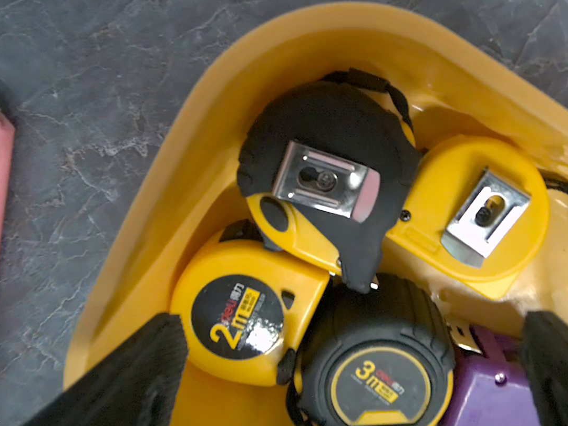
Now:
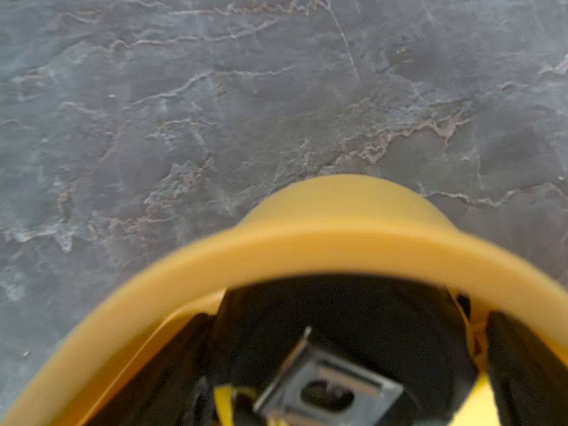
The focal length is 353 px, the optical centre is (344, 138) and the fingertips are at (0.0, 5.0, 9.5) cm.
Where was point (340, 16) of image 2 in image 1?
out of view
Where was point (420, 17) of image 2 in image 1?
out of view
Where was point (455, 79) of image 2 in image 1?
out of view
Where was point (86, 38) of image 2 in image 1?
out of view
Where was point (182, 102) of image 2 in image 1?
[211, 31]
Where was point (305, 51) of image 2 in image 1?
out of view
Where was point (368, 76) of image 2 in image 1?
out of view
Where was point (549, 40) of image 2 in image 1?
out of view
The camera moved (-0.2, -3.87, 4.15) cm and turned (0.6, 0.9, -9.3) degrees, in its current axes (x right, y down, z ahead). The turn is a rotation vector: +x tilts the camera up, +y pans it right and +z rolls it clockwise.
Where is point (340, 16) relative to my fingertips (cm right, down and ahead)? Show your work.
Same point in image 1: out of view, so can't triangulate
Depth by eye ~ 10.1 cm
Right of the camera ~ -0.1 cm
Down from the camera ~ -3.3 cm
Offset = (right, down, depth) - fingertips = (-0.1, -3.3, 10.1) - (0.0, 5.0, 9.5) = (-0.1, -8.3, 0.6) cm
Is that point where the fingertips would close? no
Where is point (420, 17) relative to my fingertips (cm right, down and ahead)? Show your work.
Same point in image 1: out of view, so can't triangulate
Depth by eye ~ 10.1 cm
Right of the camera ~ 2.2 cm
Down from the camera ~ -3.2 cm
Offset = (right, down, depth) - fingertips = (2.2, -3.2, 10.1) - (0.0, 5.0, 9.5) = (2.2, -8.2, 0.6) cm
Is that point where the fingertips would close? no
